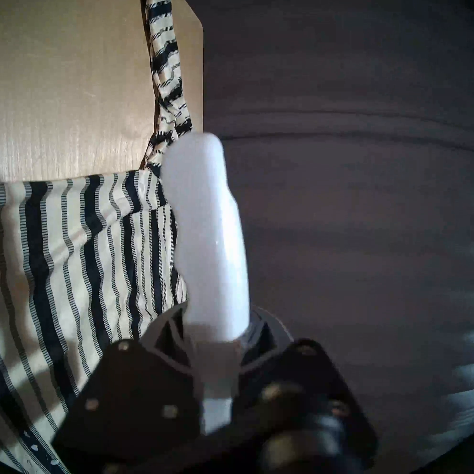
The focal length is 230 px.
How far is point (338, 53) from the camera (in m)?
0.797
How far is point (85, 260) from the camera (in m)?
0.206
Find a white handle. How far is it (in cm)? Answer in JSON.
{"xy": [209, 252], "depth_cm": 8.1}
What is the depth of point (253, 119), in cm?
95.2
